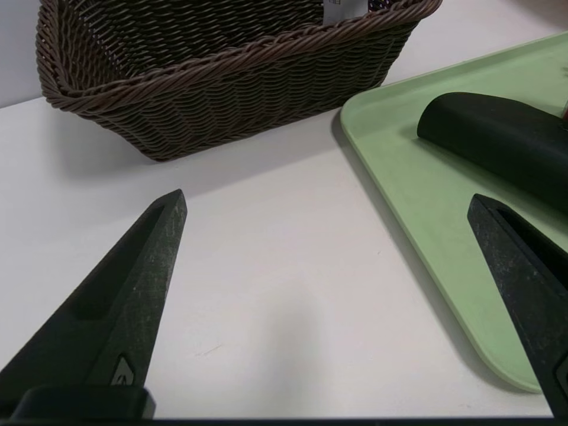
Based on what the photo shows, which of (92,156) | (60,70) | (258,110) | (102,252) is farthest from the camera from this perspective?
(92,156)

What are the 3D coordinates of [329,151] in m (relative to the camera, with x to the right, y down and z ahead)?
(0.040, -0.053, 0.329)

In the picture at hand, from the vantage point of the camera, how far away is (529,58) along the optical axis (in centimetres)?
36.4

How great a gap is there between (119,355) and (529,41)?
474 millimetres

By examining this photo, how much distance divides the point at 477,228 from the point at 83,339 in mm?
110

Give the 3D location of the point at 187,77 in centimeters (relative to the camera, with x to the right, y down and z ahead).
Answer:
(-6.2, -8.8, 24.9)

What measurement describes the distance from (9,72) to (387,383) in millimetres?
464

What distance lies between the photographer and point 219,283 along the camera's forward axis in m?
0.27

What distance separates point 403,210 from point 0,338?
29.7 centimetres

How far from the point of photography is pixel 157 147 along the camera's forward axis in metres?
0.32

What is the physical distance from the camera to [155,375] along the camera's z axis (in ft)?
0.78

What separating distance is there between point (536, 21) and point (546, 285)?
1.496ft

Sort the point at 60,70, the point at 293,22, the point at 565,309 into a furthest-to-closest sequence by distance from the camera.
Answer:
the point at 293,22 > the point at 60,70 > the point at 565,309

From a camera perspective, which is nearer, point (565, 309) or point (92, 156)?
point (565, 309)

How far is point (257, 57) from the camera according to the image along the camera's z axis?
10.01 inches

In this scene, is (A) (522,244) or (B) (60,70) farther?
(B) (60,70)

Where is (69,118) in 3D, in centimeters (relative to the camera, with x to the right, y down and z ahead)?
(-22.3, -9.8, 40.3)

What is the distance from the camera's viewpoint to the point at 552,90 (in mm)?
334

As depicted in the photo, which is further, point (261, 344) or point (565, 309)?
point (261, 344)

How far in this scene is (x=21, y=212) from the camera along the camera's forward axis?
0.33 m

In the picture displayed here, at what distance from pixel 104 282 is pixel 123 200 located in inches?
10.44

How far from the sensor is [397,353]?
226mm

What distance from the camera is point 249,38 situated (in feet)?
1.39
